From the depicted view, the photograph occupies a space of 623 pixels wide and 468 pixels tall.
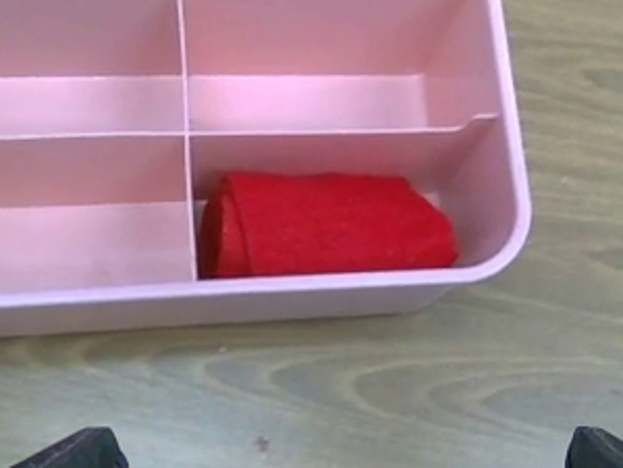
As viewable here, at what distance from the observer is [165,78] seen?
1.239ft

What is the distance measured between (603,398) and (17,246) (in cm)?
26.2

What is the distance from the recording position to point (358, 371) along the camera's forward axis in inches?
13.68

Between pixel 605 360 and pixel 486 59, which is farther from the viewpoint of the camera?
pixel 605 360

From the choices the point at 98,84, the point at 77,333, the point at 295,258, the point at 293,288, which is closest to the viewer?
the point at 293,288

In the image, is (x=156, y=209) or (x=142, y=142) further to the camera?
(x=156, y=209)

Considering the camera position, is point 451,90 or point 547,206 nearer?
point 451,90

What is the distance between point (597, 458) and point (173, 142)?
216 mm

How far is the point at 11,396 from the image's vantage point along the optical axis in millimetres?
330

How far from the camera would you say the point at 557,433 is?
347mm

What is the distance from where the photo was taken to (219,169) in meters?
0.320

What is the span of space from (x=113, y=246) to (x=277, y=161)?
0.083m

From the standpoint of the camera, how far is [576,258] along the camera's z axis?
1.232 ft

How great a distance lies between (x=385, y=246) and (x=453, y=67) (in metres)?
0.094

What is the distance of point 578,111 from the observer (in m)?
0.401

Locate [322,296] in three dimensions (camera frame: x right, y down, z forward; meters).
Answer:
(0.004, 0.022, 0.290)

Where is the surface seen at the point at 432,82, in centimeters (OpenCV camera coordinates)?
(5.6, -6.8, 37.9)

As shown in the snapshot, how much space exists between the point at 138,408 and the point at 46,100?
139mm

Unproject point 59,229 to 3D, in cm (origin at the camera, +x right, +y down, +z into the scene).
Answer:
(-10.5, -0.1, 35.1)

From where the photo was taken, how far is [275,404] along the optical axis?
33.9 cm

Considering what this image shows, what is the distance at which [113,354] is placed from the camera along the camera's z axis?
1.114ft

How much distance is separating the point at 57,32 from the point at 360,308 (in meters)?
0.162

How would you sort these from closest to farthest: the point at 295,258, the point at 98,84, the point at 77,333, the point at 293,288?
the point at 293,288, the point at 295,258, the point at 77,333, the point at 98,84
